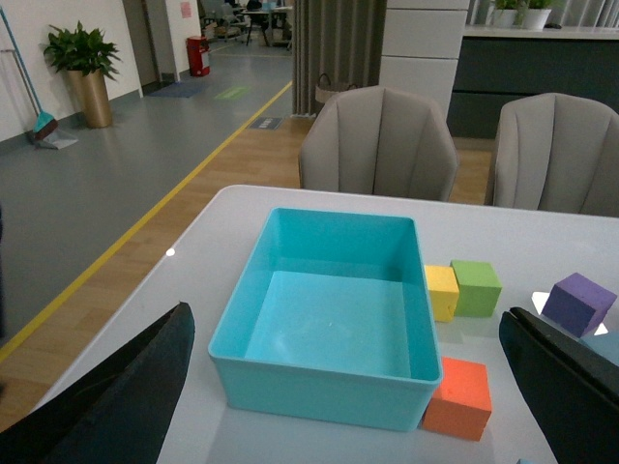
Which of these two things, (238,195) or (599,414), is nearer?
(599,414)

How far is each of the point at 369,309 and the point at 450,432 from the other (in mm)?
206

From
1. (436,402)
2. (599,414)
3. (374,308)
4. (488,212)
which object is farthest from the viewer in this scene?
(488,212)

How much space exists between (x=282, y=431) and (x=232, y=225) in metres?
0.47

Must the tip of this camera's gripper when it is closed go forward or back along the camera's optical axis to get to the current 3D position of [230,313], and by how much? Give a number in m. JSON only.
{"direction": "forward", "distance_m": 0.338}

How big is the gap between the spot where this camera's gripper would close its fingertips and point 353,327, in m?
0.47

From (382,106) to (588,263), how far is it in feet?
1.87

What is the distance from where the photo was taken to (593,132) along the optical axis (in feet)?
3.14

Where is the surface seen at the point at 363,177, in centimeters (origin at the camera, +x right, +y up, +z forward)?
(14.5, 16.0, 102.9)

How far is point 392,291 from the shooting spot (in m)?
0.62

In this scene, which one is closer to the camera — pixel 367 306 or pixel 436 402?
pixel 436 402

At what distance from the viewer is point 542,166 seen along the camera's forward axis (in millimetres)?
989

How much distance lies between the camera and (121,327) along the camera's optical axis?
0.56 metres

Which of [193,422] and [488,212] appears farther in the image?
[488,212]

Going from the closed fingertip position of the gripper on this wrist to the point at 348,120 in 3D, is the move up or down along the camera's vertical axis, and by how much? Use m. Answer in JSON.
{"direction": "up", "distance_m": 0.320}

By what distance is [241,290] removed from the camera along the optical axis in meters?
0.48

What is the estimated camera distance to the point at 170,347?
0.09 m

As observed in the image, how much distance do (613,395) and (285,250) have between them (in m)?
0.63

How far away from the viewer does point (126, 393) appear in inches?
2.76

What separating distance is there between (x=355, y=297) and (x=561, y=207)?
0.74 m

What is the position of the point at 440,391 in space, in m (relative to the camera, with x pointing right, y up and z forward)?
(0.137, -0.160, 0.400)

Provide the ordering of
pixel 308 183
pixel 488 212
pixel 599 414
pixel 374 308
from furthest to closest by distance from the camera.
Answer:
pixel 308 183, pixel 488 212, pixel 374 308, pixel 599 414

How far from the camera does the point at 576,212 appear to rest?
1.02m

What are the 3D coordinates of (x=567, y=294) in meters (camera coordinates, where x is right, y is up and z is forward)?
(0.361, -0.079, 0.534)

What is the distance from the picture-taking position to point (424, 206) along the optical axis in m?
0.92

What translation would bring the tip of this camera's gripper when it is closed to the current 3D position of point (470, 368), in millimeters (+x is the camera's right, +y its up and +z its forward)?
(169, -123, 321)

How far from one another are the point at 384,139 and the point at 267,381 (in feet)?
2.48
